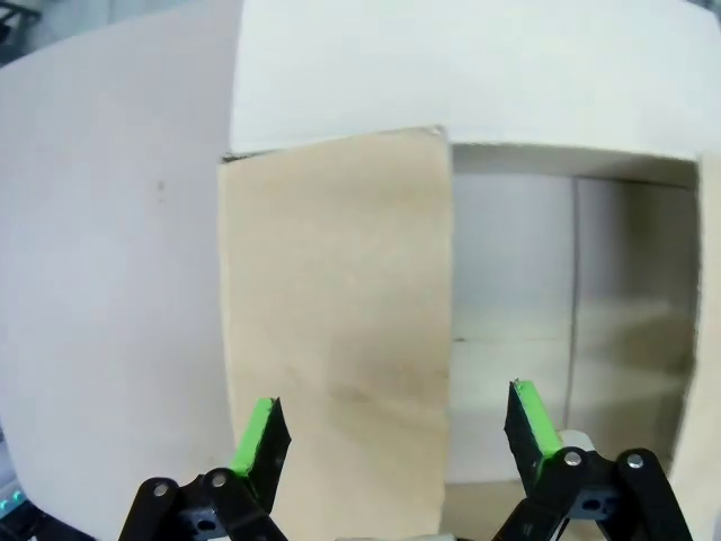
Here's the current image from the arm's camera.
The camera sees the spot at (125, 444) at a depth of 0.342 m.
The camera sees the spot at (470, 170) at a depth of 0.264 m.
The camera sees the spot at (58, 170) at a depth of 0.305 m.
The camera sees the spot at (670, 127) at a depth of 0.171 m.
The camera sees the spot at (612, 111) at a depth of 0.174 m.
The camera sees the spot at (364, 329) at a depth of 0.188 m.
